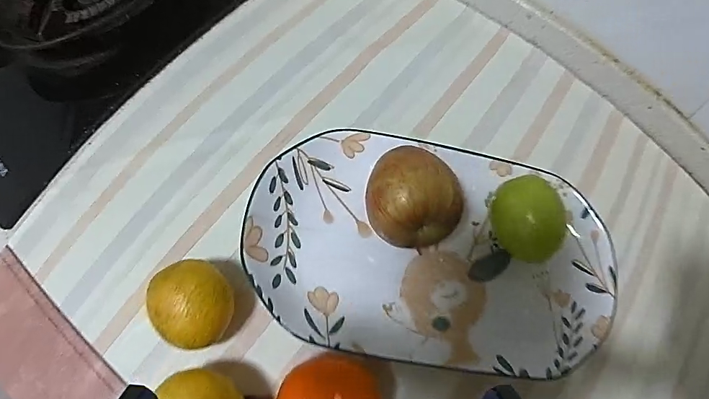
- If the brown-red apple near column 413, row 197 and the oval patterned plate near column 315, row 273 were each packed in a box cut exactly to size, which box would the brown-red apple near column 413, row 197 go into, the bigger box or the smaller box?
A: the bigger box
B: the smaller box
- B: the smaller box
- Which edge should a side-to-side scan start from, right or left, if the green apple near column 527, row 217 is meant to come ahead of the brown-red apple near column 413, row 197?
A: left
B: right
- B: right
- Should a claim that the brown-red apple near column 413, row 197 takes up more space than the oval patterned plate near column 315, row 273 be corrected?
A: no
B: yes
- B: yes
- If the photo were cut vertically halfway between the brown-red apple near column 413, row 197 and the green apple near column 527, row 217, would the brown-red apple near column 413, row 197 be on the right or left piece?
A: left
B: right
- A: left
